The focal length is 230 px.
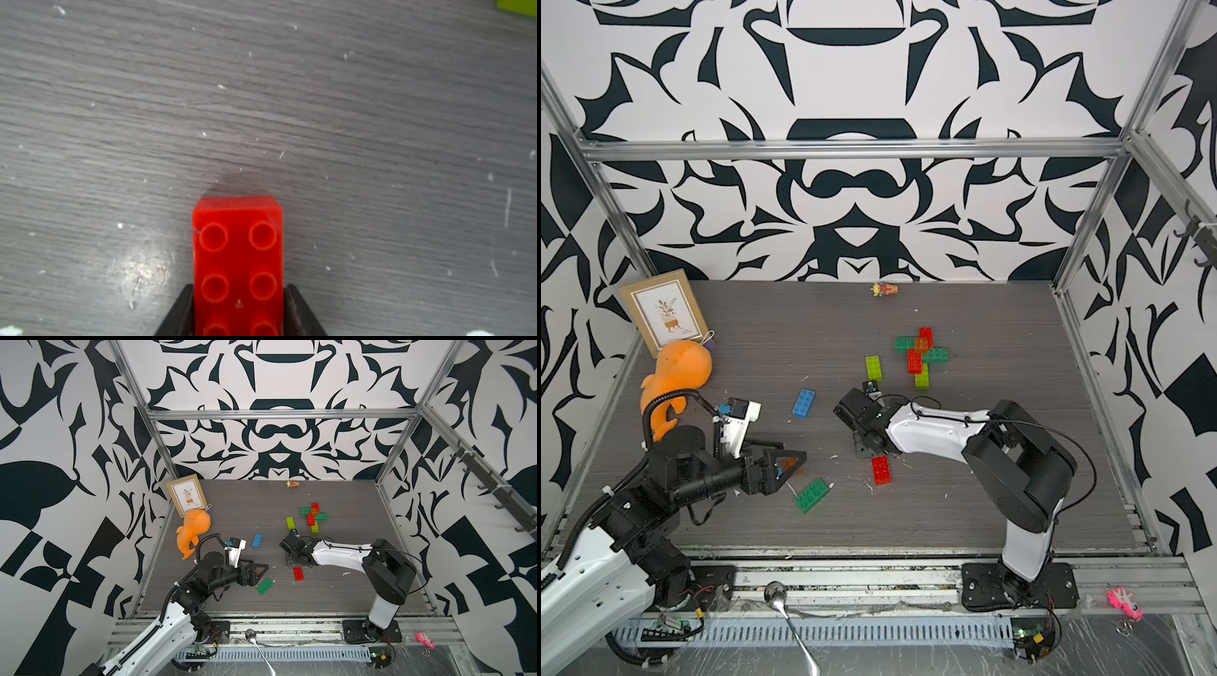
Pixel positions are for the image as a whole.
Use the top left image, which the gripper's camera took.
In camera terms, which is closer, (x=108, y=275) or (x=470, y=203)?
(x=108, y=275)

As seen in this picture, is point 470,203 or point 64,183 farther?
point 470,203

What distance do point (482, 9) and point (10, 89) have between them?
195 millimetres

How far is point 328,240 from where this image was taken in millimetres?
105

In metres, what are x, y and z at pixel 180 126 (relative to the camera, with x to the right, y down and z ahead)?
(-0.036, -0.016, 0.092)

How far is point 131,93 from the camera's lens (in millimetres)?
88

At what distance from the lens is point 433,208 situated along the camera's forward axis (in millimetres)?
111

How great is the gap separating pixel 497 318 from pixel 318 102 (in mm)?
123

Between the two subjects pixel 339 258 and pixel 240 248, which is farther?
pixel 339 258

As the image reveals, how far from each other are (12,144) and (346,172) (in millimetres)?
137

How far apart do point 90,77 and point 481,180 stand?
0.555 feet

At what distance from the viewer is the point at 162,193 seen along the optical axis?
0.09 m

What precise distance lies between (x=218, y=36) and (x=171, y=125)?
1.51 inches

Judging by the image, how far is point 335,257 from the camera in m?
0.11

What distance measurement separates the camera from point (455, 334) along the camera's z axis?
11.7 cm

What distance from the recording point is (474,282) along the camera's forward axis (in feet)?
0.38

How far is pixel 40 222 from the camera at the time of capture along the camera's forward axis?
0.283 ft

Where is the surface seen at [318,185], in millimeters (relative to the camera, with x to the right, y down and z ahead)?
(21, 7, 102)

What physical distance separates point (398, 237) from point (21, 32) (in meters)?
0.17

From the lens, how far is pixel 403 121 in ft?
0.35

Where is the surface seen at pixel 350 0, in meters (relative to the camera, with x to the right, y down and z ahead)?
(0.033, -0.064, 0.098)
